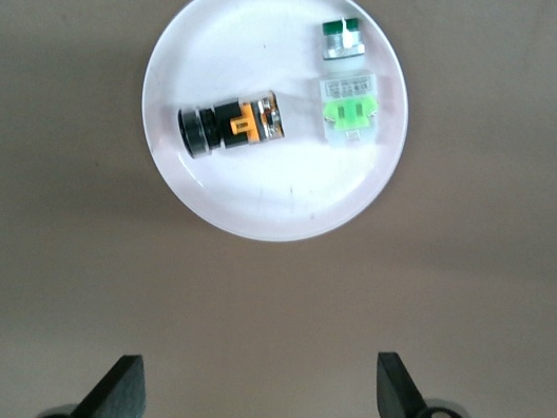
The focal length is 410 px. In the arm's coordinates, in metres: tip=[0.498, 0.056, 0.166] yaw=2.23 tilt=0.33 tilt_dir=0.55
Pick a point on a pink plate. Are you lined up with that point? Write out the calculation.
Pink plate: pixel (263, 205)
Where the gripper would land: (282, 197)
Offset right in the image: about -0.016 m
Offset up in the image: about -0.006 m
Image right, in the arm's axes = (cos(yaw), sin(yaw)) = (cos(2.23), sin(2.23)) = (-0.612, 0.790)
Image up, in the arm's axes = (-sin(yaw), cos(yaw)) = (-0.790, -0.612)
Move = offset right * image right + offset up * image up = -0.016 * (-0.612, 0.790) + (-0.006) * (-0.790, -0.612) = (0.015, -0.009) m
Target = tip + move = (0.498, 0.056) + (0.015, -0.009) = (0.513, 0.047) m
Distance to move = sqrt(0.015^2 + (-0.009)^2) = 0.017 m
Lined up (within 0.02 m)? 0.017 < 0.02, so yes
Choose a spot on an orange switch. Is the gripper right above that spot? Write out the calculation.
Orange switch: pixel (230, 125)
Where the gripper would land: (282, 197)
Offset right in the image: about -0.031 m
Offset up in the image: about 0.066 m
Image right, in the arm's axes = (cos(yaw), sin(yaw)) = (cos(2.23), sin(2.23)) = (-0.612, 0.790)
Image up, in the arm's axes = (-sin(yaw), cos(yaw)) = (-0.790, -0.612)
Move = offset right * image right + offset up * image up = -0.031 * (-0.612, 0.790) + 0.066 * (-0.790, -0.612) = (-0.033, -0.065) m
Target = tip + move = (0.498, 0.056) + (-0.033, -0.065) = (0.465, -0.009) m
Distance to move = sqrt((-0.033)^2 + (-0.065)^2) = 0.073 m
Lined up (within 0.02 m)? 0.073 >= 0.02, so no
